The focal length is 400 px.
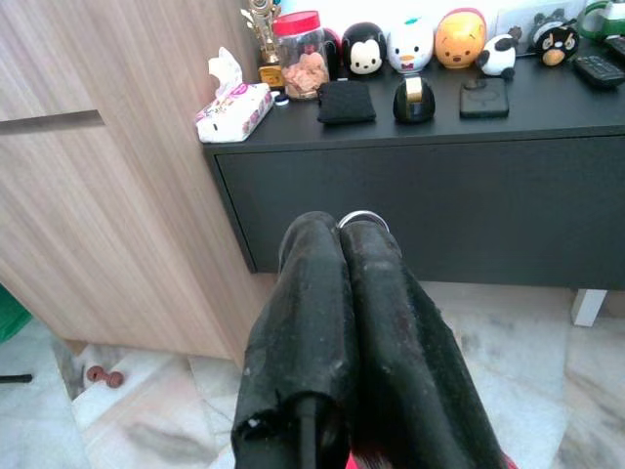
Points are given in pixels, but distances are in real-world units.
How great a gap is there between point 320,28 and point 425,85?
272 mm

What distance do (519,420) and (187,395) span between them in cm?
71.6

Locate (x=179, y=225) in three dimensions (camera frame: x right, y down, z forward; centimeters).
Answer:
(-22.5, -0.4, 66.5)

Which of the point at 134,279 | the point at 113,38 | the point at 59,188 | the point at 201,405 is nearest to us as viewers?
the point at 113,38

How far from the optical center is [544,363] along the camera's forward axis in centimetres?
82.6

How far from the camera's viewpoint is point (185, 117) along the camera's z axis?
67.3 centimetres

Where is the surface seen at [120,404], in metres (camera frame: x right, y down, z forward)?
(-0.457, 0.423, 0.931)

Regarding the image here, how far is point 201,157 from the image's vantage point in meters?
0.721

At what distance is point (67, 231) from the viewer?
71.1 cm

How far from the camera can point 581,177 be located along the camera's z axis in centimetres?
57.5

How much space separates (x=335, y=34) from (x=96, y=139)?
56.6 centimetres

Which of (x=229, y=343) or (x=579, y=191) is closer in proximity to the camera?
(x=579, y=191)

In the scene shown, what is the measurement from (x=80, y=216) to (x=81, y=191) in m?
0.062

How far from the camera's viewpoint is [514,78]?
27.54 inches

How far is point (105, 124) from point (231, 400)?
2.126 ft

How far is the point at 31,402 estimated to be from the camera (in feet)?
3.220

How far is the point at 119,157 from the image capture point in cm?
56.5

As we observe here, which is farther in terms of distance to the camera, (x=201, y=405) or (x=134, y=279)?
(x=201, y=405)

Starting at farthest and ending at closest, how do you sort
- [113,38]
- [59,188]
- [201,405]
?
[201,405] > [59,188] > [113,38]

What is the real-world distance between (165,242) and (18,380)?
28.10 inches

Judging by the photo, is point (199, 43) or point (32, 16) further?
point (199, 43)

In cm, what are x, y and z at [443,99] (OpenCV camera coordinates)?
(23.2, -22.5, 68.7)

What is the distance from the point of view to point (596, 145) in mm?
542
